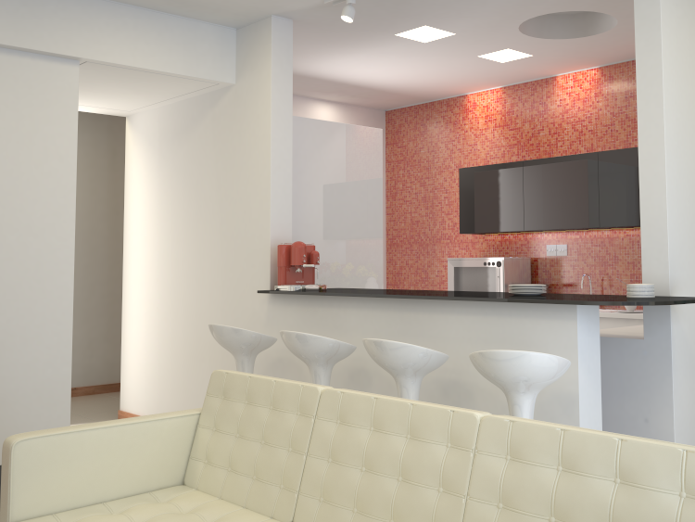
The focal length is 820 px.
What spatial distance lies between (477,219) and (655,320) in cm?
380

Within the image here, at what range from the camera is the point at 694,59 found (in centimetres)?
444

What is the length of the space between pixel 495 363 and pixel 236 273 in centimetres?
302

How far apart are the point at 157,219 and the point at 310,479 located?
14.9 ft

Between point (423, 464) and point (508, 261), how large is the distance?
17.0ft

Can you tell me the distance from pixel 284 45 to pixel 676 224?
10.2 feet

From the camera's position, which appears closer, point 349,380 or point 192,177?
point 349,380

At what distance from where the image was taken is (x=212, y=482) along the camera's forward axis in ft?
11.4

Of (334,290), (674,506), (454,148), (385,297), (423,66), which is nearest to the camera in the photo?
(674,506)

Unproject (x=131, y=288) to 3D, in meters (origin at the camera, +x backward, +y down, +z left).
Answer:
(-7.51, 0.24, 1.93)

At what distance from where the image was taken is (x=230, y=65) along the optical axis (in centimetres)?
620

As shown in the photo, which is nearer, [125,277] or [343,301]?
[343,301]

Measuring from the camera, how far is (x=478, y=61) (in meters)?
7.19

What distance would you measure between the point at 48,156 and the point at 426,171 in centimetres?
457

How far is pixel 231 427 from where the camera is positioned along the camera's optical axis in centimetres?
350

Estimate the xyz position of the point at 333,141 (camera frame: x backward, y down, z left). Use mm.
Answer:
(-6453, -946, 114)

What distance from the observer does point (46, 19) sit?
5.31 m

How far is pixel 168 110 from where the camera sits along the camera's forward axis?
7031 millimetres

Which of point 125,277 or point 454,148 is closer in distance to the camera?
point 125,277

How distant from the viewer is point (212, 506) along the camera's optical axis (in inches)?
130

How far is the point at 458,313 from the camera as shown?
14.7ft

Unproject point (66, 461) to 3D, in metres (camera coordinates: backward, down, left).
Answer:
(-3.33, 0.77, 1.09)

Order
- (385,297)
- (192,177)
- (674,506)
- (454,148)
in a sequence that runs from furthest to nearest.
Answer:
(454,148)
(192,177)
(385,297)
(674,506)
